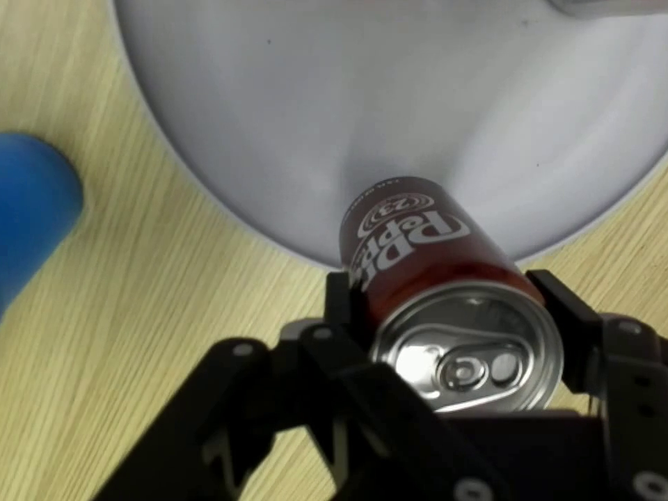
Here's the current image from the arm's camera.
Find the depth of the surface at <617, 31>. Report lengths in cm.
Answer:
Roughly 22.3 cm
Find the depth of the surface at <378, 35>. Report lengths in cm.
Answer:
Roughly 22.3 cm
Find the depth of the surface at <61, 410>. Report lengths in cm.
Answer:
Roughly 30.4 cm
